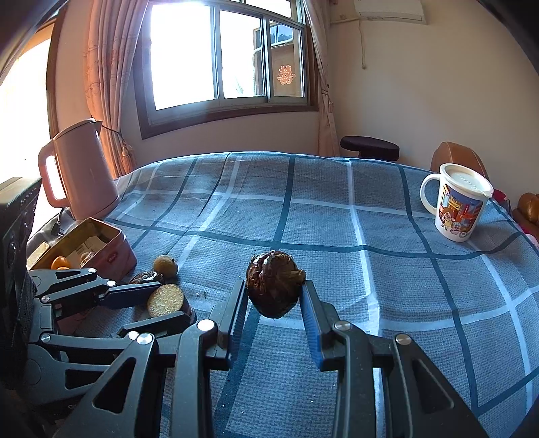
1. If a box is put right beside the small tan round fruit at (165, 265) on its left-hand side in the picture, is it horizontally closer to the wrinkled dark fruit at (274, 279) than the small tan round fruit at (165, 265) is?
no
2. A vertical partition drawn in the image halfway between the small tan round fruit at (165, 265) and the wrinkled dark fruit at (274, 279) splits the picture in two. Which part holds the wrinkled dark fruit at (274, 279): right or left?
right
